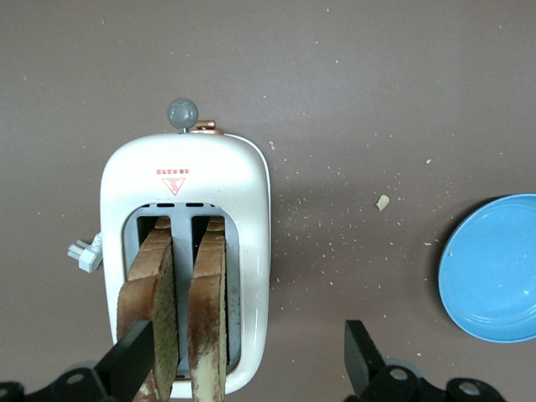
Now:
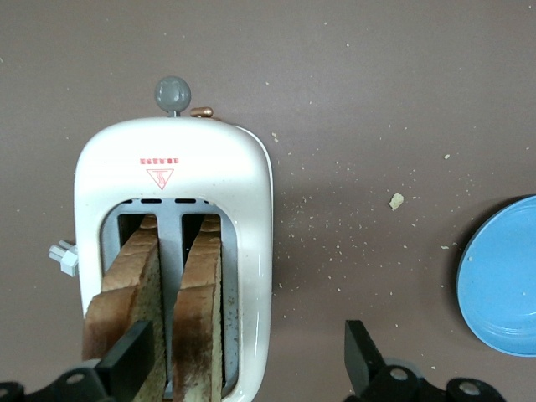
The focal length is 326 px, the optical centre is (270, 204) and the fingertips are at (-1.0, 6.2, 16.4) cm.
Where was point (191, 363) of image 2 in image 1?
[203, 336]
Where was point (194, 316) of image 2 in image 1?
[205, 298]
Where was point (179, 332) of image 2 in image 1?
[193, 310]
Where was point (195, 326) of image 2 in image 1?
[206, 307]
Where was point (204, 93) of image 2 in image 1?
[208, 106]
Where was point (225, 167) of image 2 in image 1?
[228, 176]
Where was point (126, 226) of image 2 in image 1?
[143, 227]
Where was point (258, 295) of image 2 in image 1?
[257, 284]
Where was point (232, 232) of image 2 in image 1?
[234, 231]
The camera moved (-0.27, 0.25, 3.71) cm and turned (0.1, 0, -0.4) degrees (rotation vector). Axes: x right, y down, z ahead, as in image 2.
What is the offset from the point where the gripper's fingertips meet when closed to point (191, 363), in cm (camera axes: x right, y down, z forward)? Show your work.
Match in image 1: (203, 336)
Lens distortion: small
With the camera's turn undone = (203, 336) rotated by (-0.1, 0, 0.4) degrees = (202, 336)
Parallax in y = 336 − 363 = -27 px
Pixels from centre = 336 − 204 = 132 px
Depth = (focal length × move down − pixels from centre × move ahead) ÷ parallax = (326 × 0.25 − 132 × 3.71) ÷ (-27) = (81.5 − 489.72) ÷ (-27) = -408.22 ÷ (-27) = 15.1 cm
Right of the camera = (x − centre x) × depth ÷ focal length = (191 − 270) × 15.1 ÷ 326 = -3.7 cm
Down from the camera = (y − centre y) × depth ÷ focal length = (363 − 204) × 15.1 ÷ 326 = 7.4 cm
Offset = (right, down, depth) − fingertips = (-3.7, 7.4, 15.1) − (-1.0, 6.2, 16.4) = (-2.7, 1.2, -1.3) cm
Between the fingers? maybe
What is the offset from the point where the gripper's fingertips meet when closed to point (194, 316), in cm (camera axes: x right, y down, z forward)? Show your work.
Match in image 1: (205, 298)
Lens distortion: small
With the camera's turn undone = (205, 298) rotated by (-0.1, 0, 0.4) degrees = (204, 298)
Parallax in y = 298 − 316 = -18 px
Pixels from centre = 298 − 204 = 94 px
Depth = (focal length × move down − pixels from centre × move ahead) ÷ parallax = (326 × 0.25 − 94 × 3.71) ÷ (-18) = (81.5 − 348.74) ÷ (-18) = -267.24 ÷ (-18) = 14.8 cm
Right of the camera = (x − centre x) × depth ÷ focal length = (194 − 270) × 14.8 ÷ 326 = -3.5 cm
Down from the camera = (y − centre y) × depth ÷ focal length = (316 − 204) × 14.8 ÷ 326 = 5.1 cm
Offset = (right, down, depth) − fingertips = (-3.5, 5.1, 14.8) − (-1.0, 6.2, 16.4) = (-2.5, -1.1, -1.6) cm
Between the fingers? maybe
